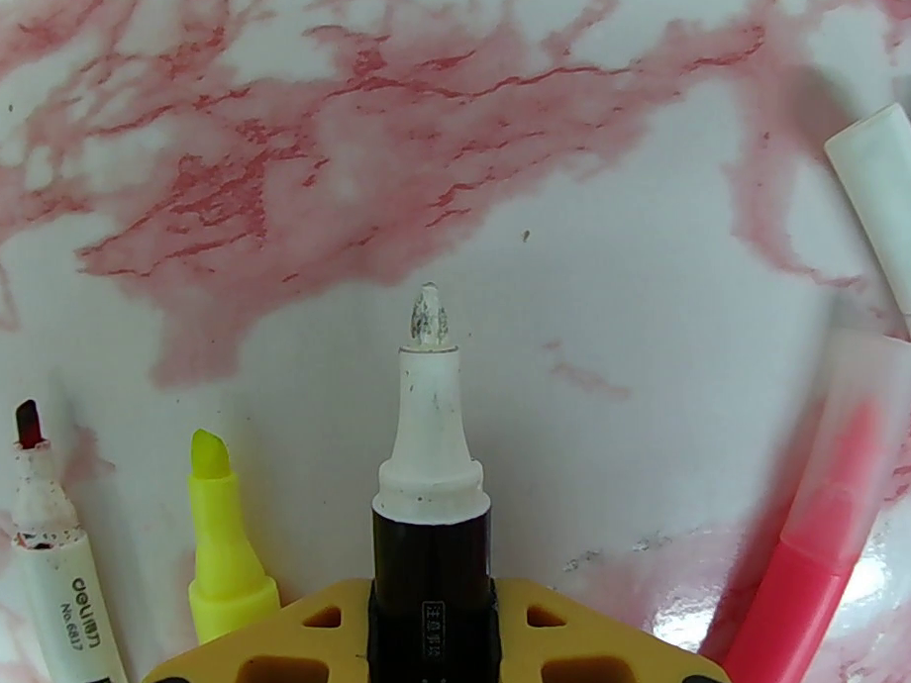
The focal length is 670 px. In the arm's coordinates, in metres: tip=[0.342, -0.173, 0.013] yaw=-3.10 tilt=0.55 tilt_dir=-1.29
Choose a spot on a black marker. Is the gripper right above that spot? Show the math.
Black marker: at (431, 531)
Spot straight below the gripper: (404, 566)
Offset right in the image ≈ 0.008 m
Offset up in the image ≈ 0.017 m
Image right, in the arm's axes = (cos(yaw), sin(yaw)) = (cos(-3.10), sin(-3.10)) = (-0.999, -0.042)
Image up, in the arm's axes = (-sin(yaw), cos(yaw)) = (0.042, -0.999)
Move = offset right × image right + offset up × image up = 0.008 × (-0.999, -0.042) + 0.017 × (0.042, -0.999) = (-0.007, -0.017) m
New position = tip + move = (0.342, -0.173) + (-0.007, -0.017) = (0.335, -0.190) m
Length of the move = √((-0.007)² + (-0.017)²) = 0.018 m
Lined up (within 0.02 m)? 0.018 < 0.02, so yes
